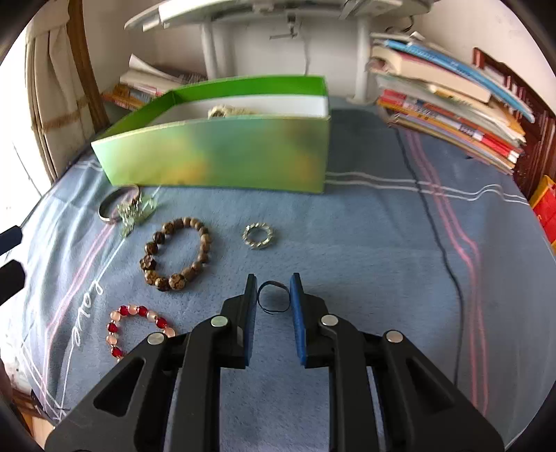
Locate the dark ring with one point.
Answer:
(274, 296)

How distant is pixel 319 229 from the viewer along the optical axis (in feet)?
0.537

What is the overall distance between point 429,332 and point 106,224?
1.018ft

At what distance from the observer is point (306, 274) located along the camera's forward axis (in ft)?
0.457

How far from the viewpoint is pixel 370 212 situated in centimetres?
17.1

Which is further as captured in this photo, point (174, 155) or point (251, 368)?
point (174, 155)

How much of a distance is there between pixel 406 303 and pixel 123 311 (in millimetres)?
199

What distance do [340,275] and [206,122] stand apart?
151mm

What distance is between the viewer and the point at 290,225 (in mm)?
168

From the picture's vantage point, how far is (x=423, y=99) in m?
0.213

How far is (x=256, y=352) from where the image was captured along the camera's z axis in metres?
0.107

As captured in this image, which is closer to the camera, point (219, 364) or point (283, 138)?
point (219, 364)

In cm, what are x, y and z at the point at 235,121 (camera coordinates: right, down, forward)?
(-2.9, -7.9, 14.5)

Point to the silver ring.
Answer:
[258, 235]

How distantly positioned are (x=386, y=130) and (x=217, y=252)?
29.4 cm

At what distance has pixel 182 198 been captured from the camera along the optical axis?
0.200 meters

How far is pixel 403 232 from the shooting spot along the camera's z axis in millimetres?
155

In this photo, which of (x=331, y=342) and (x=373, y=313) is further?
(x=373, y=313)

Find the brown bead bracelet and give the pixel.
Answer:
[176,254]

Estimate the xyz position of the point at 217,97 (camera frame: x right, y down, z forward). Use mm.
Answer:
(-100, -221, 312)
